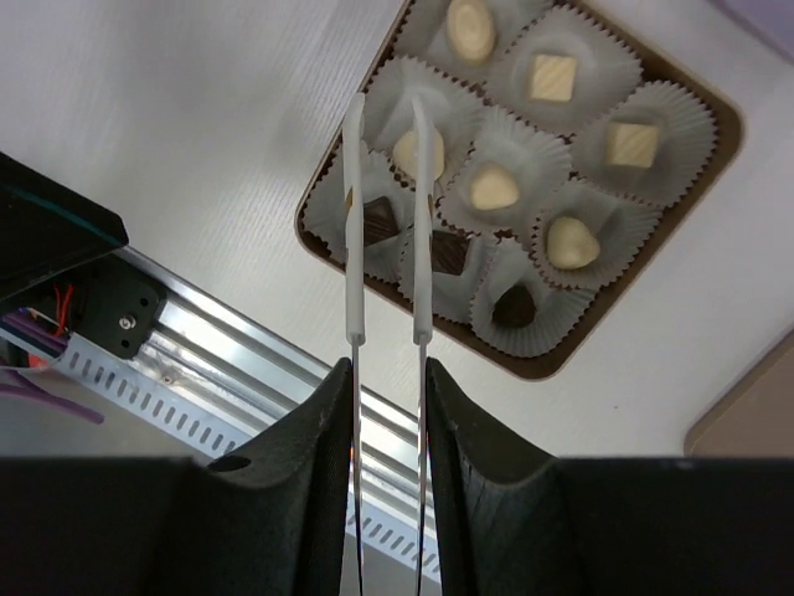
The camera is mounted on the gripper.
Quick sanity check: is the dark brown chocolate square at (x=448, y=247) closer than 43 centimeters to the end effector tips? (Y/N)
Y

